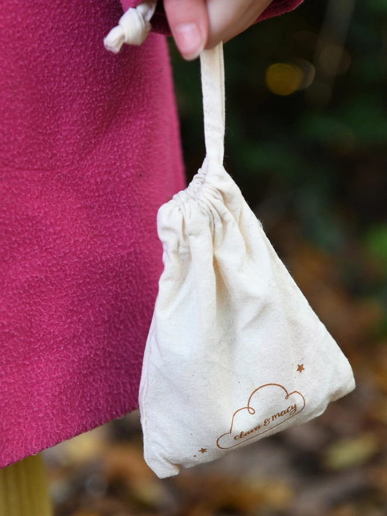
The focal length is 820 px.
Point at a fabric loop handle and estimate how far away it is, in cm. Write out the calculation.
Position in the image: (214, 102)
Edges: (213, 48), (215, 162)
Size in pixels = sqrt((215 - 213)^2 + (162 - 48)^2) = 114 px
Actual size: about 4.7 cm
Depth = focal length * actual size / size in pixels = 820 * 4.7 / 114 = 33.8 cm
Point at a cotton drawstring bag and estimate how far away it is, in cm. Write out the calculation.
Position in the image: (227, 322)
Edges: (212, 49), (233, 448)
Size in pixels = sqrt((233 - 212)^2 + (448 - 49)^2) = 400 px
Actual size: about 16.5 cm
Depth = focal length * actual size / size in pixels = 820 * 16.5 / 400 = 33.8 cm
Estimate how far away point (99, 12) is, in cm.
34.3
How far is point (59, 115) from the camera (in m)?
0.341
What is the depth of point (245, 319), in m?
0.338
